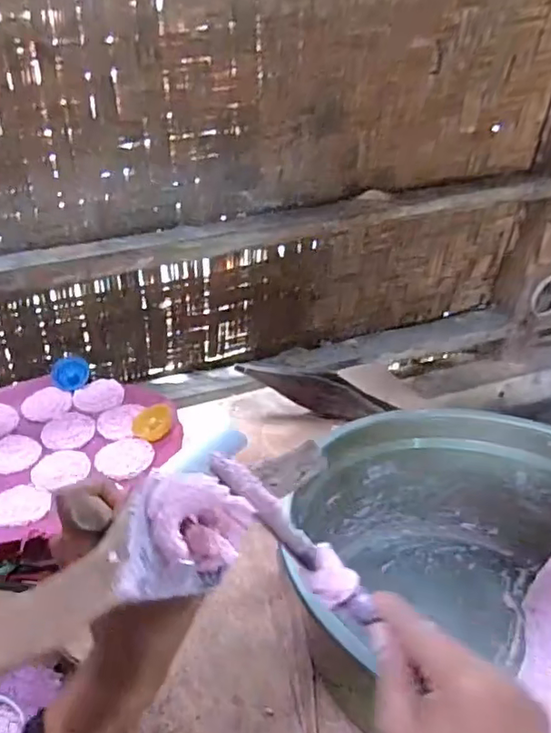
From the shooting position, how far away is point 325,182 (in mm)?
1108

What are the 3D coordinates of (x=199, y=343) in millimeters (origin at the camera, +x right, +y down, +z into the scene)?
(-154, -36, 1082)

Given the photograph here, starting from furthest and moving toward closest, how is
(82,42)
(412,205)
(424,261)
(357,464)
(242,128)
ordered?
1. (424,261)
2. (412,205)
3. (242,128)
4. (82,42)
5. (357,464)

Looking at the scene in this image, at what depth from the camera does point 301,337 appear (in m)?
1.212

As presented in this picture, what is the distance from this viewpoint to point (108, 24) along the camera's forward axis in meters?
0.853

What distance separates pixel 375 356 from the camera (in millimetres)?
1234

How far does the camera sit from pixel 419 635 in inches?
11.76

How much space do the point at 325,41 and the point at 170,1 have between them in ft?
0.815

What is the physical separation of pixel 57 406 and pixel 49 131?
16.46 inches

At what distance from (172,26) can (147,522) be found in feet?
2.739

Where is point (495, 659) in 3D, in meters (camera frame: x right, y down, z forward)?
(0.229, 0.319, 0.620)

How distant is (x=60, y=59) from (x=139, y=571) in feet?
2.692

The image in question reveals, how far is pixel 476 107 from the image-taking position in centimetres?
113.5

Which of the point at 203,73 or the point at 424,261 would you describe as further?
the point at 424,261

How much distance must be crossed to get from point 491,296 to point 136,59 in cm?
86.1

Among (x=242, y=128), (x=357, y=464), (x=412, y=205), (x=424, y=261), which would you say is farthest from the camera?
(x=424, y=261)

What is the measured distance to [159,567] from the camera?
0.282m

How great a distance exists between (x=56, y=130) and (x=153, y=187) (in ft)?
0.557

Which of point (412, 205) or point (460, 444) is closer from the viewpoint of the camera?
point (460, 444)

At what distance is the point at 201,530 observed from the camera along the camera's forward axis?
0.990ft

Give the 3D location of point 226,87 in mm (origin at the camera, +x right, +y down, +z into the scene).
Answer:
(-89, -424, 945)

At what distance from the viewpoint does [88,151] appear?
2.927ft
